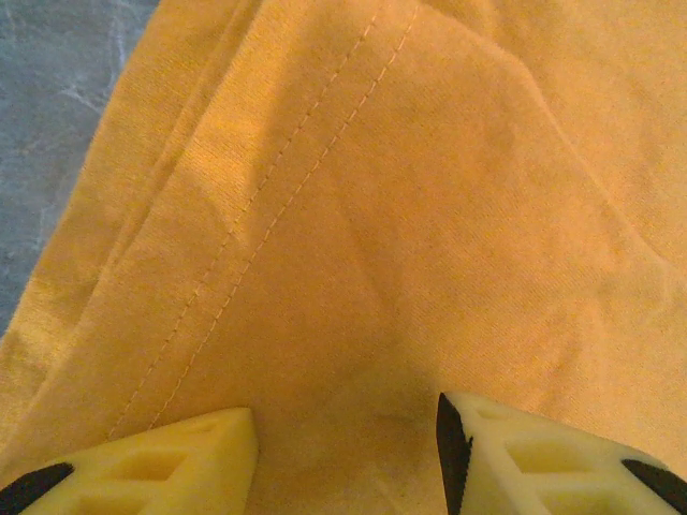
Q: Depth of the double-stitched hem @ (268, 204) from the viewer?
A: 0.084m, roughly.
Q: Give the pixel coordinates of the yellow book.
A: This photo doesn't show any yellow book.
